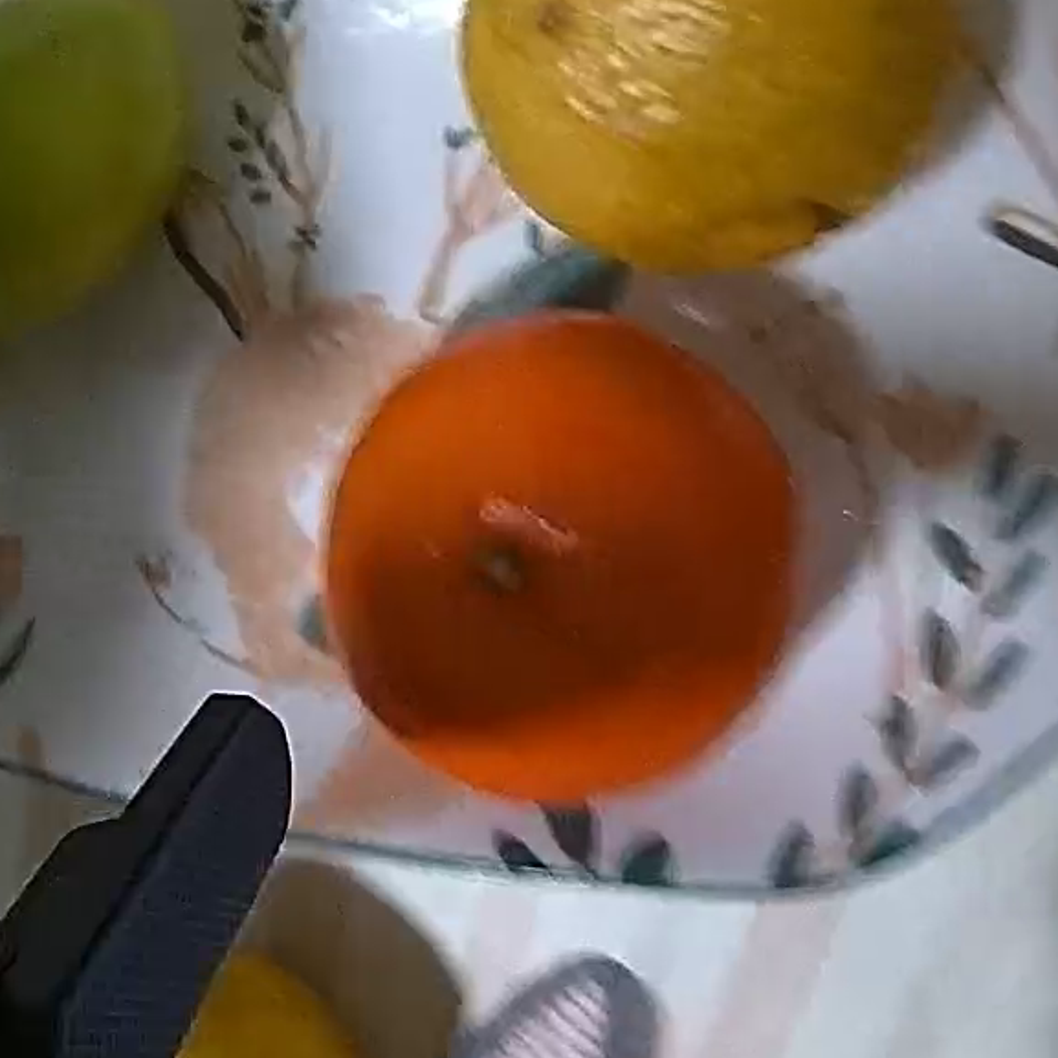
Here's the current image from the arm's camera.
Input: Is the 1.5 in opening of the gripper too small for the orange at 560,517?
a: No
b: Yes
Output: b
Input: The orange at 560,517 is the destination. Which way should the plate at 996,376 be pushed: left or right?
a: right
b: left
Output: b
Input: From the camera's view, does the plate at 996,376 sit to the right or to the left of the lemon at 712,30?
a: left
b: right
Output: b
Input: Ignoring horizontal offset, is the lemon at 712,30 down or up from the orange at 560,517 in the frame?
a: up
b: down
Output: a
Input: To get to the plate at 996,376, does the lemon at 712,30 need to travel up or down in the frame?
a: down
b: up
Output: a
